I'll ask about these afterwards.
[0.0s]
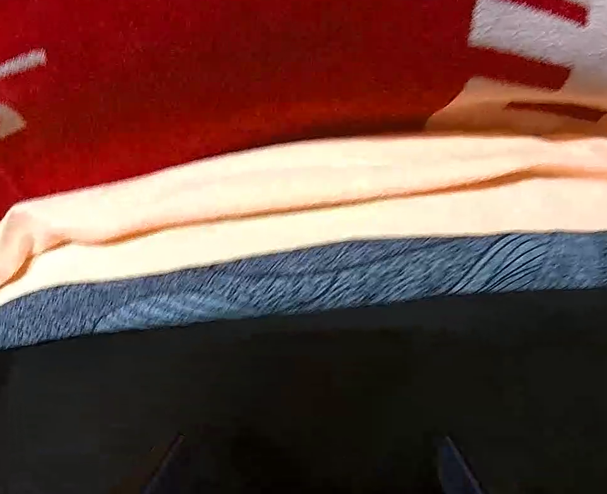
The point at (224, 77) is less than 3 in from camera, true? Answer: No.
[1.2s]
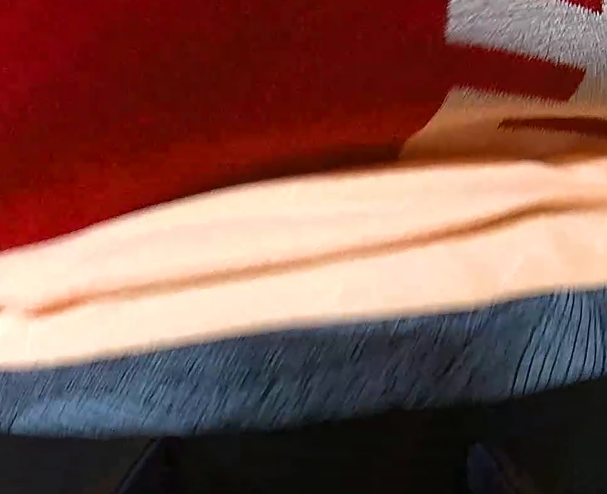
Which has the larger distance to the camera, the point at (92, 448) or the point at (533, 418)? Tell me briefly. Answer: My answer is the point at (92, 448).
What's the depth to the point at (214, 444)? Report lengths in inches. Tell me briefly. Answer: It's about 5.1 in away.
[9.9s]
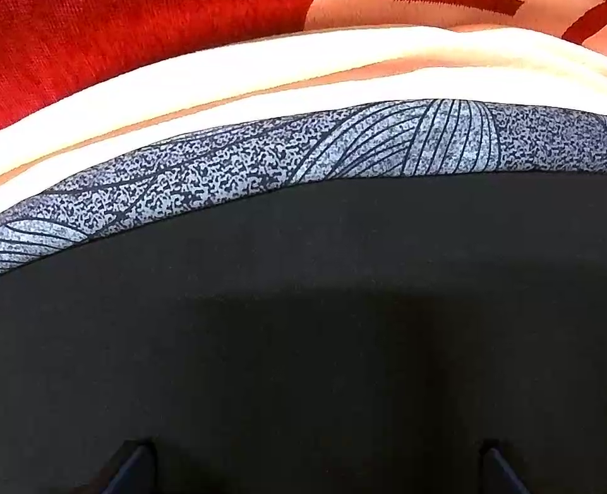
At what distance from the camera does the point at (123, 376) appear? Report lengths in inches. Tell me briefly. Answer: The depth is 5.2 in.
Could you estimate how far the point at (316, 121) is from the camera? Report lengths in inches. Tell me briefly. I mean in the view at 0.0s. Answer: Approximately 6.7 in.
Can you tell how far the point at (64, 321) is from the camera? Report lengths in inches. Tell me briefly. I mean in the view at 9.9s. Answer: 5.6 in, roughly.
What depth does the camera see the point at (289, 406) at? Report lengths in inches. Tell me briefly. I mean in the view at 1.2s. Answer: Maybe 5.1 in.
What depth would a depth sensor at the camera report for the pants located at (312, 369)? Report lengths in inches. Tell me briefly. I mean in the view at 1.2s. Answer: Maybe 5.3 in.
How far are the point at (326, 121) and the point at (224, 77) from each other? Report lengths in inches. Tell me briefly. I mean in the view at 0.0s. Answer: About 2.0 in, straight-line.
